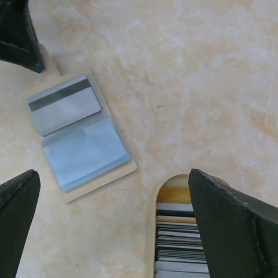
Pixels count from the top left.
> Tool tip moves 2.5 centimeters along its heading. Still short of the oval tan dish at (159, 203) afterwards? (Y/N)
Y.
> L/R offset to the oval tan dish at (159, 203) from the tips in cm? Reply in plain English.
That's 5.1 centimeters to the right.
